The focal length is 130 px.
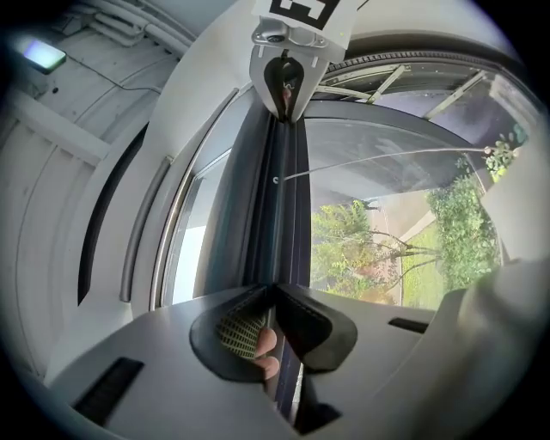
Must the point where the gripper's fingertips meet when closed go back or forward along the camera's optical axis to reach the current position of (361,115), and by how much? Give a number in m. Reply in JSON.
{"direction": "forward", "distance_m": 0.149}

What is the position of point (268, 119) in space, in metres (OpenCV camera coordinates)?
(-0.007, -0.146, 0.157)

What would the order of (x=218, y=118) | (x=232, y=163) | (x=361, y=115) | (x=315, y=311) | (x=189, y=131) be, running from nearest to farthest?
(x=315, y=311) → (x=232, y=163) → (x=218, y=118) → (x=361, y=115) → (x=189, y=131)

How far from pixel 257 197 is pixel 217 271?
80 millimetres

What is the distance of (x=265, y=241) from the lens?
11.8 cm

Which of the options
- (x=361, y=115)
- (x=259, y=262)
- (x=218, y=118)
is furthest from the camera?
(x=361, y=115)

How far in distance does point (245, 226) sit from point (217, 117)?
23.4 cm

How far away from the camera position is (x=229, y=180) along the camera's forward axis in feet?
0.43

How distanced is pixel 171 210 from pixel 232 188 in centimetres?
8.3

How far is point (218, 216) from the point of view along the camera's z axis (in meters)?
0.12

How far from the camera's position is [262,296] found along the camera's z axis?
9.8cm

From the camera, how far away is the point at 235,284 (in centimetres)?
10.7

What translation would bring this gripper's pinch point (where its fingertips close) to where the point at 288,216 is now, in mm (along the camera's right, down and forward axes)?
(7, -58, 21)

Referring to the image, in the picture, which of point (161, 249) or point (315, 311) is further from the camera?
point (161, 249)

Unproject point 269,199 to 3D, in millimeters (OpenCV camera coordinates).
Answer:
(-4, -21, 128)

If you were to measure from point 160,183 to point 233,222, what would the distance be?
66.6cm

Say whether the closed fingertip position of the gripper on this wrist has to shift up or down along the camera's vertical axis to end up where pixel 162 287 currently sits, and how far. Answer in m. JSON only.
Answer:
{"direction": "down", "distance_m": 0.266}

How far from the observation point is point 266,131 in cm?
15.0

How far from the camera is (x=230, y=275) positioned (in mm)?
107

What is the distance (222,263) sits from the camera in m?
0.11

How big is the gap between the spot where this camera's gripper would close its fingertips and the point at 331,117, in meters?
0.41

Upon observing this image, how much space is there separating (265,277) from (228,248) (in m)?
0.04

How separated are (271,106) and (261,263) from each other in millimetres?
198

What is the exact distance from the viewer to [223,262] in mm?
109

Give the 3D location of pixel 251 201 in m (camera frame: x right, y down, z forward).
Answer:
(-0.022, -0.020, 0.127)

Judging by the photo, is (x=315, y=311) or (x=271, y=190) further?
(x=271, y=190)
